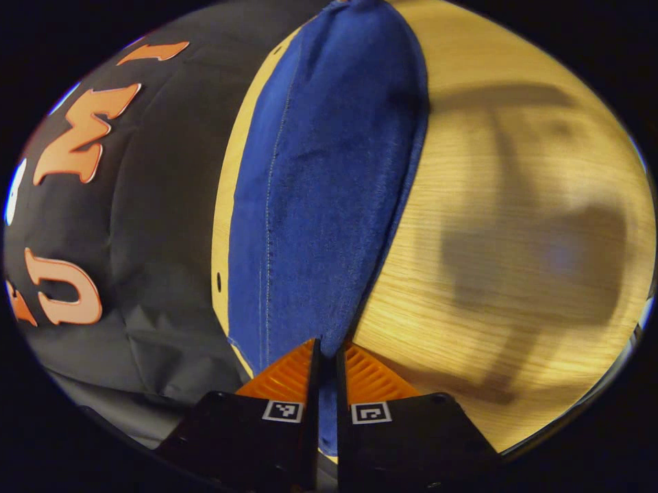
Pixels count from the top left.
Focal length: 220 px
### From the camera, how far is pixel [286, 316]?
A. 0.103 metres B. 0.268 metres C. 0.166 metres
C

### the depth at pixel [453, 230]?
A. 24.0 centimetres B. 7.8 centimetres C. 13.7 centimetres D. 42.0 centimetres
B

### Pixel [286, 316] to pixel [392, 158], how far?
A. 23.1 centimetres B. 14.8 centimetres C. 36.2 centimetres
B

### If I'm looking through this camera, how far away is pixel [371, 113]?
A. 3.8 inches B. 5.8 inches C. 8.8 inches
A

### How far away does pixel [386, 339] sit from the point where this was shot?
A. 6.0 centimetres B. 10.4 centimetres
B

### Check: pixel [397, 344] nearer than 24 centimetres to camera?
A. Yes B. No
A

